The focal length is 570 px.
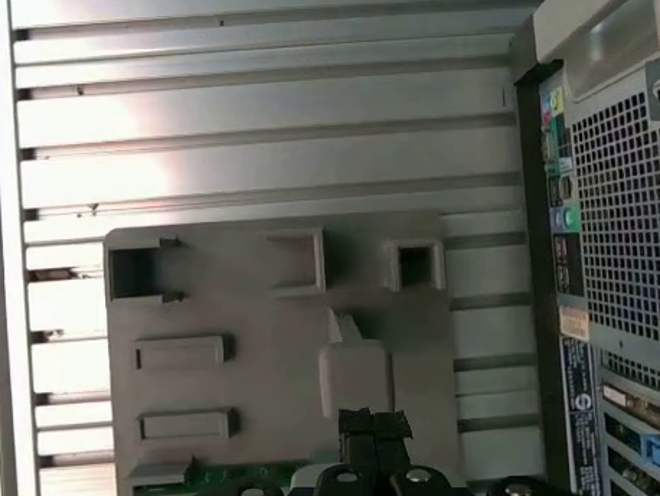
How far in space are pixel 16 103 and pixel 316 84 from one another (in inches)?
7.82

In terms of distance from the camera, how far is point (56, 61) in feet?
1.216

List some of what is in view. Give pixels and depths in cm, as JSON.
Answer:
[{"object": "grey fixture tray", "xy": [254, 356], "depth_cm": 36.5}]

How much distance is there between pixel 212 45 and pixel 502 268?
24.1 cm

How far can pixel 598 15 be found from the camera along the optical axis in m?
0.249

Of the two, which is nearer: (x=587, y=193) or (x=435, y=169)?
(x=587, y=193)

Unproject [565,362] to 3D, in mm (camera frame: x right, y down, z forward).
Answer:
(147, 72, 358)

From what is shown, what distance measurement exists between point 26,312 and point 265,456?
18.1 cm

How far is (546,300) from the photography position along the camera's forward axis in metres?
0.358

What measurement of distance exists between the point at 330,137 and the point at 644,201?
192mm

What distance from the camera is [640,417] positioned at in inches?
12.11

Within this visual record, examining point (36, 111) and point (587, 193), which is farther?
point (36, 111)

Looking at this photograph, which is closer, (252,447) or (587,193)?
(587,193)

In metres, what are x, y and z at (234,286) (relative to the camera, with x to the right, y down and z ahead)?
(-0.061, 0.024, 0.365)

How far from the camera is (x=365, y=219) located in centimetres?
36.7

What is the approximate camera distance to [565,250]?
33.9 centimetres

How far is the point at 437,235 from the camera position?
0.369 m

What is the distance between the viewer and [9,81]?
369 mm
